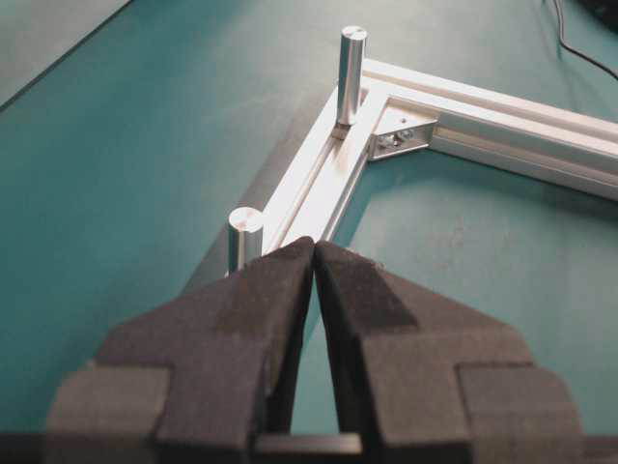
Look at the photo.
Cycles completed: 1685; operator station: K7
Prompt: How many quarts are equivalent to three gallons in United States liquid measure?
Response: Three United States gallons are equivalent to twelve quarts.

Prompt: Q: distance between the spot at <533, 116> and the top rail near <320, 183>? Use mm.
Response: 134

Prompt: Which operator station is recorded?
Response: Operator station K7.

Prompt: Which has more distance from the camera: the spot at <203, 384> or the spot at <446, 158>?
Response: spot at <446, 158>

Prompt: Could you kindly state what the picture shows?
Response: The picture shows a gripper positioned near a silver metal frame fitted with two upright cylindrical pegs.

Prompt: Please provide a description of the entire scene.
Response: Silver metal rails joined at a corner by a bracket rest on a flat green surface, with two upright cylindrical metal pegs along one side. The dark fingers of a gripper extend into view from the bottom, and a thin dark cable is visible at the upper right.

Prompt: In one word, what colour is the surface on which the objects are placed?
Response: Green

